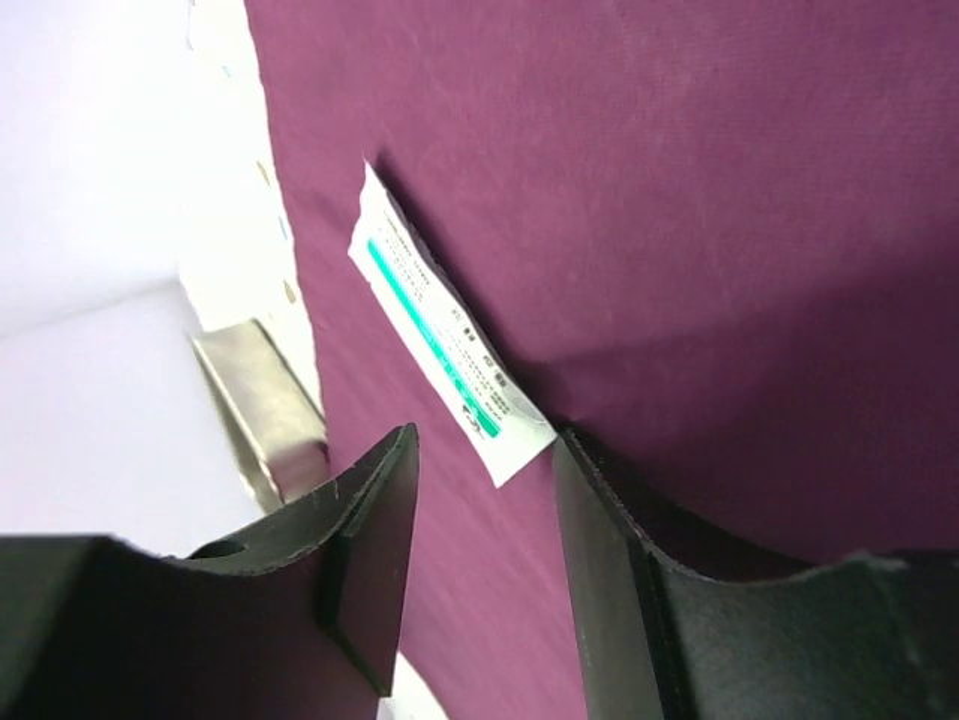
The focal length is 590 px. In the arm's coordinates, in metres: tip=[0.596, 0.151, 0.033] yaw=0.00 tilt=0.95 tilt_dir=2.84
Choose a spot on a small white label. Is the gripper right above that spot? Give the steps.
Small white label: pixel (504, 426)
Spot straight below the gripper: (512, 426)
Offset right in the picture ≈ -0.003 m
Offset up in the picture ≈ -0.003 m
Picture right, in the arm's axes = (cos(yaw), sin(yaw)) = (cos(0.00), sin(0.00)) = (1.000, 0.000)
Picture up, in the arm's axes = (-sin(yaw), cos(yaw)) = (0.000, 1.000)
Move = offset right * picture right + offset up * picture up = -0.003 * (1.000, 0.000) + (-0.003) * (0.000, 1.000) = (-0.003, -0.003) m
Target = tip + move = (0.596, 0.151) + (-0.003, -0.003) = (0.593, 0.148) m
Distance to move = sqrt((-0.003)^2 + (-0.003)^2) = 0.004 m
Lined up (within 0.02 m)? 0.004 < 0.02, so yes
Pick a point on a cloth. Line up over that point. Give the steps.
Cloth: pixel (687, 206)
Spot straight below the gripper: (512, 426)
Offset right in the picture ≈ 0.039 m
Offset up in the picture ≈ 0.070 m
Picture right, in the arm's axes = (cos(yaw), sin(yaw)) = (cos(0.00), sin(0.00)) = (1.000, 0.000)
Picture up, in the arm's axes = (-sin(yaw), cos(yaw)) = (0.000, 1.000)
Move = offset right * picture right + offset up * picture up = 0.039 * (1.000, 0.000) + 0.070 * (0.000, 1.000) = (0.039, 0.070) m
Target = tip + move = (0.596, 0.151) + (0.039, 0.070) = (0.635, 0.221) m
Distance to move = sqrt(0.039^2 + 0.070^2) = 0.080 m
Lined up before moving (within 0.02 m)? 0.080 >= 0.02, so no
